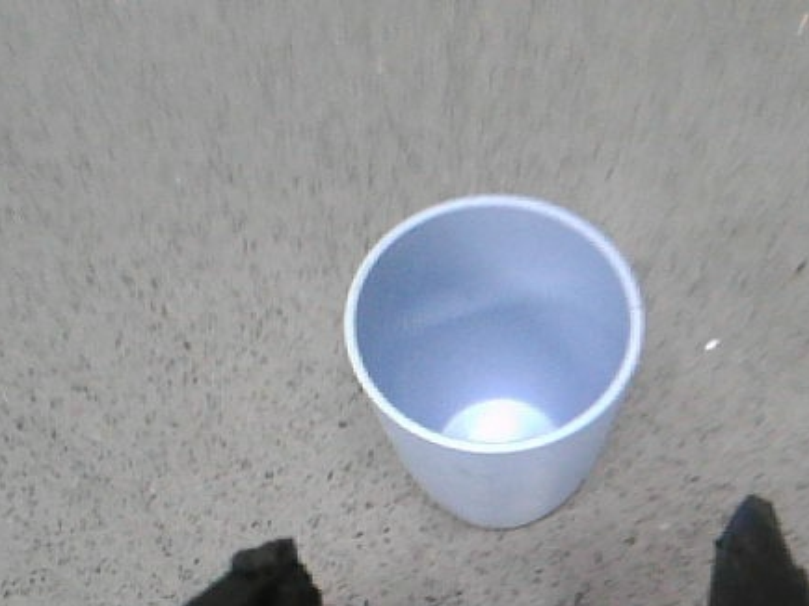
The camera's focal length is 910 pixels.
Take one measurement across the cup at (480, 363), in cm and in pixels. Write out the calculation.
Real size ≈ 7.7 cm
Edges: (379, 416), (635, 284)
Size in pixels = √((635 - 379)² + (416 - 284)²) = 288 px
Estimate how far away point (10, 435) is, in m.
0.340
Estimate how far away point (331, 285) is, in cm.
37.0
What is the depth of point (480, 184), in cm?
39.4
